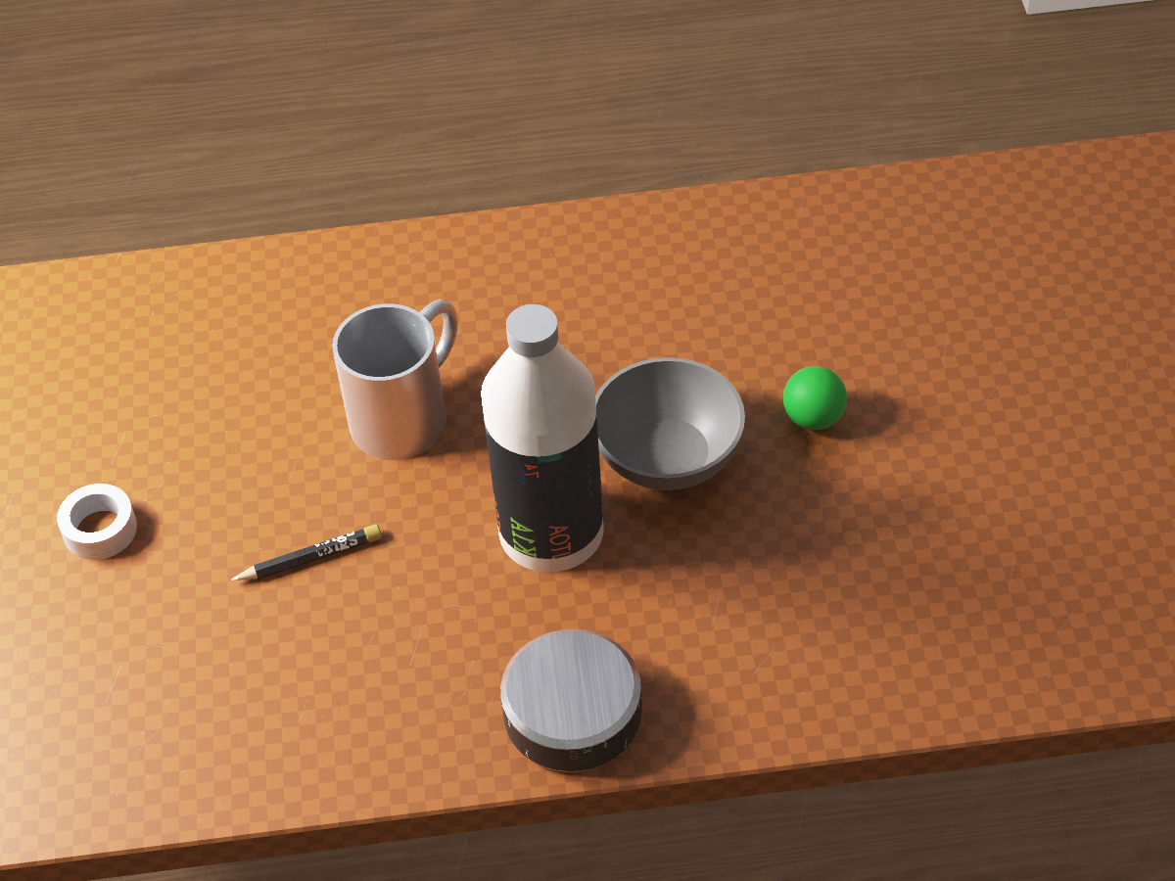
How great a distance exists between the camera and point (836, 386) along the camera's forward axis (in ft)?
4.68

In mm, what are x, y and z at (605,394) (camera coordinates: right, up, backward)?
(12, 31, -1434)

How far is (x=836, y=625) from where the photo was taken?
4.442 ft

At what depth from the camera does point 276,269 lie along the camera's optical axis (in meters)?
1.57

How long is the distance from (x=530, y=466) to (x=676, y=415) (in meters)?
0.18

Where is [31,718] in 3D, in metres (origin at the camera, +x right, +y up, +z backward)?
(-0.346, -0.173, -1.336)

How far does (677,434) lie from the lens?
4.759 ft

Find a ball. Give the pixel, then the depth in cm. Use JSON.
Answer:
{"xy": [815, 397], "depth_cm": 142.1}

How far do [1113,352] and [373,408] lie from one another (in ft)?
1.68

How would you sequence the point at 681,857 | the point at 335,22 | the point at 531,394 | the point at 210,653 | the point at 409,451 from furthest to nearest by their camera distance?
the point at 335,22 > the point at 681,857 > the point at 409,451 > the point at 210,653 > the point at 531,394

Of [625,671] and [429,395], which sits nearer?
[625,671]

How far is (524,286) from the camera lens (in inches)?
60.90

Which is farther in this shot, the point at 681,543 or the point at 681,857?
the point at 681,857

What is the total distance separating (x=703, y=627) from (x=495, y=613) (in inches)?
5.22

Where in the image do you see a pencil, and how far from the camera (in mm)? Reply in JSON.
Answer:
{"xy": [311, 553], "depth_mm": 1395}

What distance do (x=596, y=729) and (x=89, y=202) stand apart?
1.50m

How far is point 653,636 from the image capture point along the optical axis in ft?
4.44

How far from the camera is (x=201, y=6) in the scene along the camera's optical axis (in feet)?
9.14

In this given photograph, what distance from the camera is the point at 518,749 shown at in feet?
4.27
